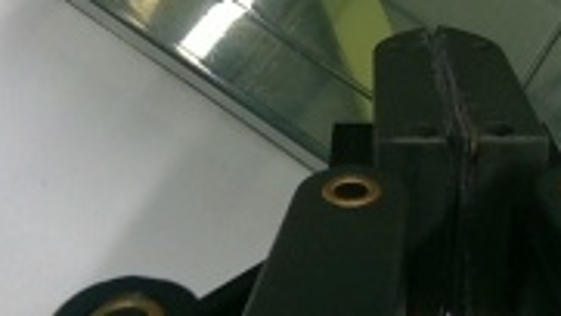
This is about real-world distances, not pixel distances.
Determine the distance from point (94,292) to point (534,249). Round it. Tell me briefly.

Just about 2 inches.

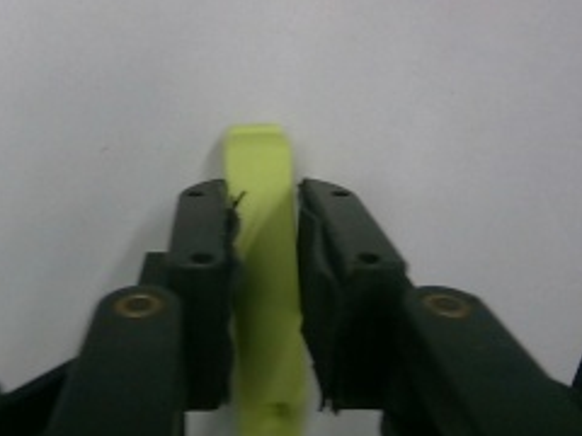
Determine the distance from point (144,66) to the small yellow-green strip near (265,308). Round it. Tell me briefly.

Just about 2 inches.

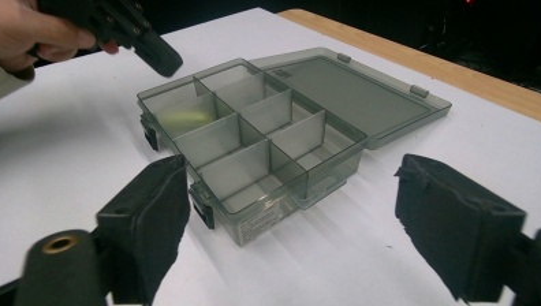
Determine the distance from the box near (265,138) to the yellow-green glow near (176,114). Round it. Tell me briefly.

Just about 4 inches.

